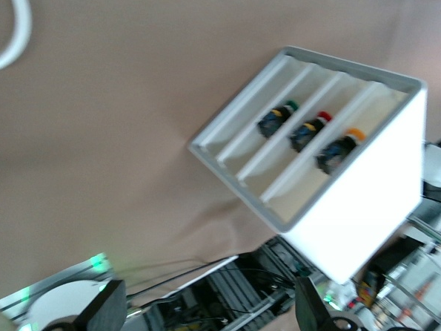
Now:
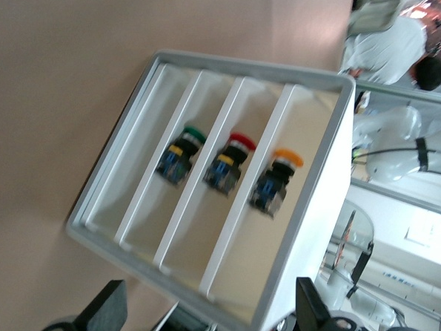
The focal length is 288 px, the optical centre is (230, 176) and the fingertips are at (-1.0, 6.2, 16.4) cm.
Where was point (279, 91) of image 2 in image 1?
[364, 85]
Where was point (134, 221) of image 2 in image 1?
[231, 153]
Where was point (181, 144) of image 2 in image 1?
[281, 110]
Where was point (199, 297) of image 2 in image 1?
[259, 201]
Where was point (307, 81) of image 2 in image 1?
[388, 80]
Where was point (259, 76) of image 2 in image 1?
[353, 74]
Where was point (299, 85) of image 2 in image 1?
[381, 83]
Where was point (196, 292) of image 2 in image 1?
[257, 198]
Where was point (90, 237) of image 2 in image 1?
[200, 153]
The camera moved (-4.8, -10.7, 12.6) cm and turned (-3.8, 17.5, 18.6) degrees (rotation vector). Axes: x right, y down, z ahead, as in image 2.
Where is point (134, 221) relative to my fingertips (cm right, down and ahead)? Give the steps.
Same point in image 1: (231, 153)
Lens distortion: small
With the camera's turn undone = (231, 153) rotated by (3.8, -17.5, -18.6) degrees = (130, 148)
Parallax in y = 148 - 221 = -73 px
Pixels from centre = 148 - 176 = -28 px
Depth = (focal length * move down - pixels from centre * move ahead) / parallax = (288 * (-10.7) - (-28) * 12.6) / (-73) = (-3081.6 - (-352.8)) / (-73) = -2728.8 / (-73) = 37.4 cm
Right of the camera = (x - centre x) * depth / focal length = (134 - 230) * 37.4 / 288 = -12.5 cm
Down from the camera = (y - centre y) * depth / focal length = (221 - 176) * 37.4 / 288 = 5.8 cm
Offset = (right, down, depth) - fingertips = (-12.5, 5.8, 37.4) - (-1.0, 6.2, 16.4) = (-11.5, -0.4, 21.0) cm
If I closed now, would that point be between the fingertips? no
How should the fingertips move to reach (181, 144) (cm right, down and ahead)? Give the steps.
Same point in image 1: (281, 110)
Lens distortion: small
With the camera's turn undone = (281, 110) rotated by (3.8, -17.5, -18.6) degrees = (166, 91)
Parallax in y = 91 - 144 = -53 px
Pixels from centre = 91 - 176 = -85 px
Depth = (focal length * move down - pixels from centre * move ahead) / parallax = (288 * (-10.7) - (-85) * 12.6) / (-53) = (-3081.6 - (-1071)) / (-53) = -2010.6 / (-53) = 37.9 cm
Right of the camera = (x - centre x) * depth / focal length = (181 - 230) * 37.9 / 288 = -6.4 cm
Down from the camera = (y - centre y) * depth / focal length = (144 - 176) * 37.9 / 288 = -4.2 cm
Offset = (right, down, depth) - fingertips = (-6.4, -4.2, 37.9) - (-1.0, 6.2, 16.4) = (-5.4, -10.4, 21.5) cm
If I closed now, would that point be between the fingertips? no
